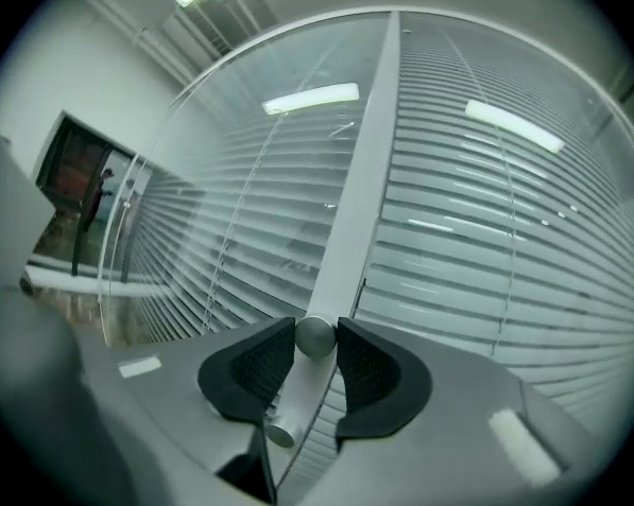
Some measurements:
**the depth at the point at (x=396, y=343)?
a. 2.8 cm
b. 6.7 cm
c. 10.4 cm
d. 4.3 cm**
b

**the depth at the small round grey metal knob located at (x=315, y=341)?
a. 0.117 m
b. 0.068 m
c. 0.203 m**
a

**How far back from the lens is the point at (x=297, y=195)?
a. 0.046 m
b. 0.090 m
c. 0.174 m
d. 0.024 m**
c

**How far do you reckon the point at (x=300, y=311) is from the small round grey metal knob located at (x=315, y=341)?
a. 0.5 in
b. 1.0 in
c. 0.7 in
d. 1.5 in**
d

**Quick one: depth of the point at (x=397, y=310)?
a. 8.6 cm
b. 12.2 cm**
b

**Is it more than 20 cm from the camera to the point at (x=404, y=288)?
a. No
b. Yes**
a

